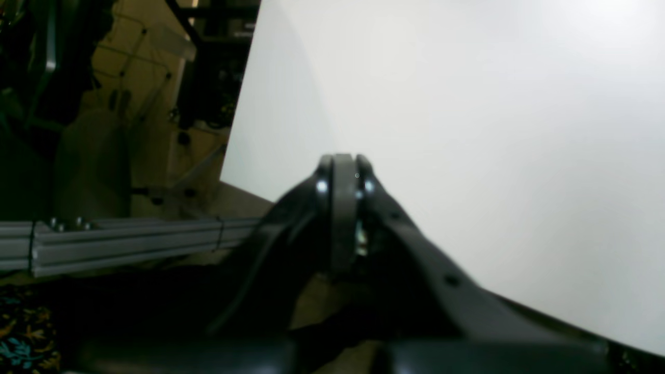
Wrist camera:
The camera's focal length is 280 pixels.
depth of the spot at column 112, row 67 Approximately 205.6 centimetres.
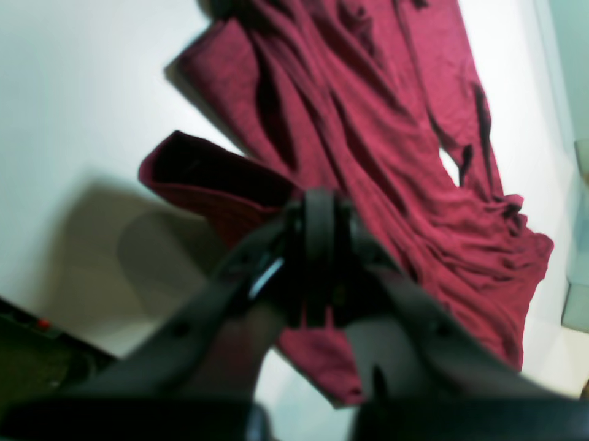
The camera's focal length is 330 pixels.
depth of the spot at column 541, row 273 Approximately 56.4 centimetres.
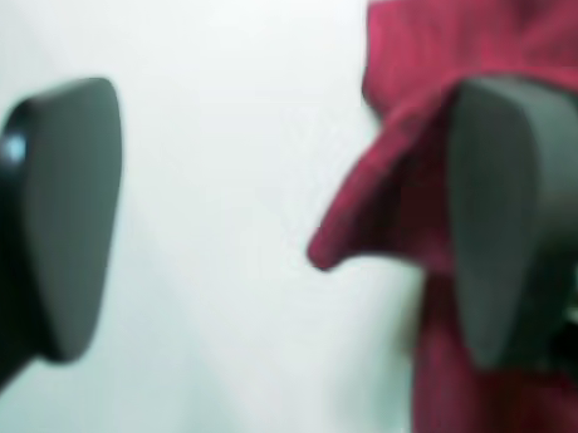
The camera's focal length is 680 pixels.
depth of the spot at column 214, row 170 Approximately 21.3 centimetres.
